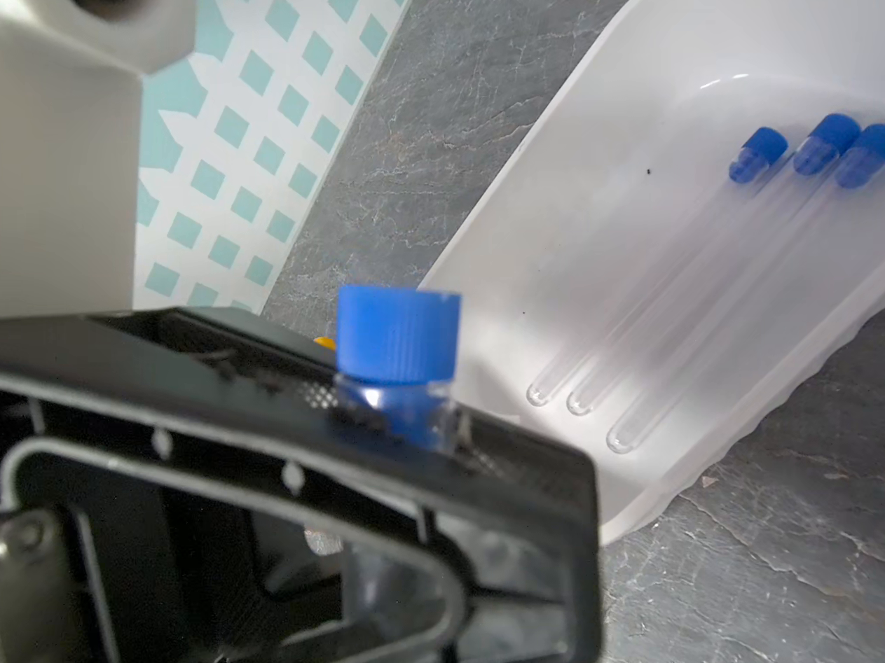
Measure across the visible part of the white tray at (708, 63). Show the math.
True span ~ 16.9 cm
Edge pixels: (607, 25), (877, 310)
Span in pixels = sqrt((877 - 607)**2 + (310 - 25)**2) = 393 px
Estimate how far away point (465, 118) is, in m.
0.39
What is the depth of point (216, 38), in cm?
48.9
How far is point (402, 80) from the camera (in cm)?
47.3
